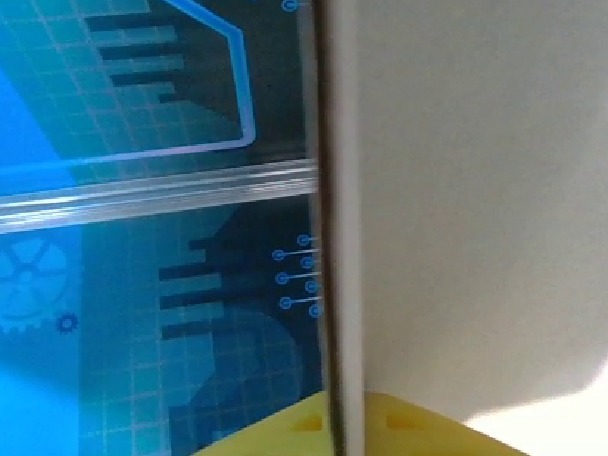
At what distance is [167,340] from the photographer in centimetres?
79.6

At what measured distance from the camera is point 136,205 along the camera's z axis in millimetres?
874

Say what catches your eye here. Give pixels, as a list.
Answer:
- sheet (539, 119)

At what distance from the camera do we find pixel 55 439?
0.742 metres

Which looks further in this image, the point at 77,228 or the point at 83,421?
the point at 77,228

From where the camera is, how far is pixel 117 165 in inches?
32.89

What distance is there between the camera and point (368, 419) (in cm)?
8.1

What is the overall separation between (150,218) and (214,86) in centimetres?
25.7

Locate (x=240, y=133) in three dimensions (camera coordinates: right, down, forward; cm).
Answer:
(-8.6, -13.1, 80.4)

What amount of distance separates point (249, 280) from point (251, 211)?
0.367 ft

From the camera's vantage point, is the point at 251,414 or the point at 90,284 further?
the point at 90,284

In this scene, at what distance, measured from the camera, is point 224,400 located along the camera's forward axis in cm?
76.0

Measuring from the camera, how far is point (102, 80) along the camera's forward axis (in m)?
0.682

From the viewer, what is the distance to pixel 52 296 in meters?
0.824

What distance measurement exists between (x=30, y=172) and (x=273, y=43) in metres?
0.403

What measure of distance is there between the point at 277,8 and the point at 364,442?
60.0cm

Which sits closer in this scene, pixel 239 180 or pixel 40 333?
pixel 40 333

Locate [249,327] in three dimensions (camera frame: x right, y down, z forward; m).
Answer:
(-0.073, 0.136, 0.803)
